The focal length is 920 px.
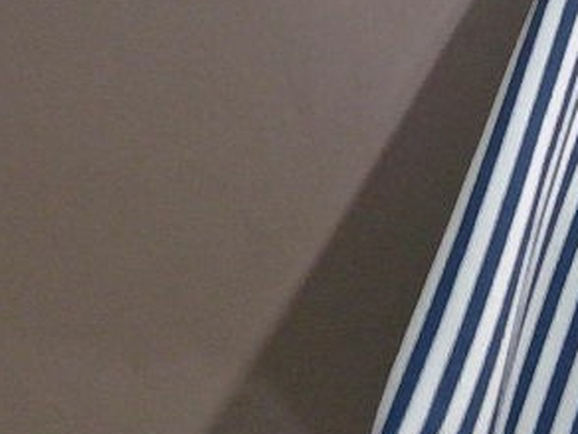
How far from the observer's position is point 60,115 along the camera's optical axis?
0.208 meters

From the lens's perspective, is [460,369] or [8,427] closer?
[460,369]

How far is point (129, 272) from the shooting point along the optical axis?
20.9cm

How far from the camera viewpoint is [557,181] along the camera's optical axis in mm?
199

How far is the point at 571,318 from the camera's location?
0.201 m

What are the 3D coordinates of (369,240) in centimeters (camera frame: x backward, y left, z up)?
(-20.6, -1.8, -0.5)

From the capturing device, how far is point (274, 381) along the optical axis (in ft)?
0.684

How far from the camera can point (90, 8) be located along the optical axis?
0.207 meters

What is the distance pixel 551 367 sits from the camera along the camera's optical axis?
20.1cm

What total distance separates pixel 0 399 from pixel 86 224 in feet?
0.136

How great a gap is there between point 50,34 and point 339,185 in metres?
0.072

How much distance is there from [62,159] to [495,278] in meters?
0.098

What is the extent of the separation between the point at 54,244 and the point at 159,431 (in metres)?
0.047

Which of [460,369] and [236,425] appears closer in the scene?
[460,369]

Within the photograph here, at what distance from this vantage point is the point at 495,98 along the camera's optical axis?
0.663 feet

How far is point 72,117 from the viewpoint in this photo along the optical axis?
20.8cm

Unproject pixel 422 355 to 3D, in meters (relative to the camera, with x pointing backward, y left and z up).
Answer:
(-0.189, -0.027, -0.028)

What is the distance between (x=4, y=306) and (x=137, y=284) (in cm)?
2.9

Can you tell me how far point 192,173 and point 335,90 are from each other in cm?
3.7

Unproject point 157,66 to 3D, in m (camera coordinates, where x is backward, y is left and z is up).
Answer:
(-0.206, 0.029, 0.034)
